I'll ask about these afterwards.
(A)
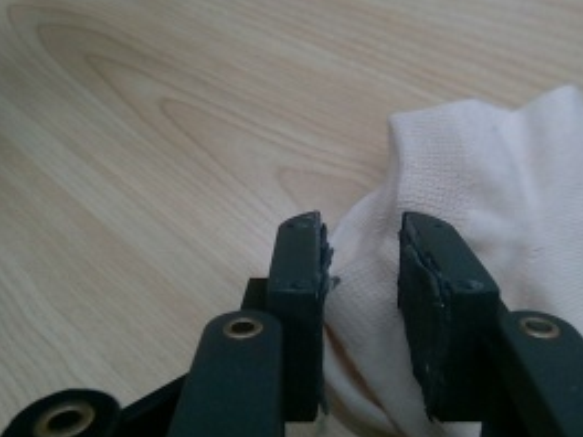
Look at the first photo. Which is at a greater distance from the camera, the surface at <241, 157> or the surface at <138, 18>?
The surface at <138, 18>.
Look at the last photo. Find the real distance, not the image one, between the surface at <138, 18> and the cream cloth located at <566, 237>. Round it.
19 cm.
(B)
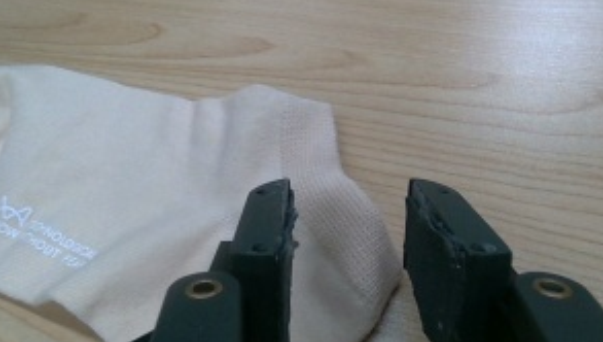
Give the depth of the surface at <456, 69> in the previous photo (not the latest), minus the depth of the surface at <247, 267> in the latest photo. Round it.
9 cm.
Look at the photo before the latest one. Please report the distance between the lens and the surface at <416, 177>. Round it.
10 cm.
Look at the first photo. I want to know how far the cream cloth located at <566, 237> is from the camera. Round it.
10 cm.
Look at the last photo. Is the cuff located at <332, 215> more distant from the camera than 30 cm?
No.
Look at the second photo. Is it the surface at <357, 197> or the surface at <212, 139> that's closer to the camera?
The surface at <357, 197>.
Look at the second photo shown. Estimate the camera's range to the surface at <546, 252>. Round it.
11 cm.
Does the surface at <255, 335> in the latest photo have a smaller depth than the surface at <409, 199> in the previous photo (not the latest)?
Yes.
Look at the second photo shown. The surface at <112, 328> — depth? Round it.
10 cm.
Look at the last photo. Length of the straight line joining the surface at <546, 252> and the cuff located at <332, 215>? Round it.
6 cm.
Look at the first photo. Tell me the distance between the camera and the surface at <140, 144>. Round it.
17 cm.
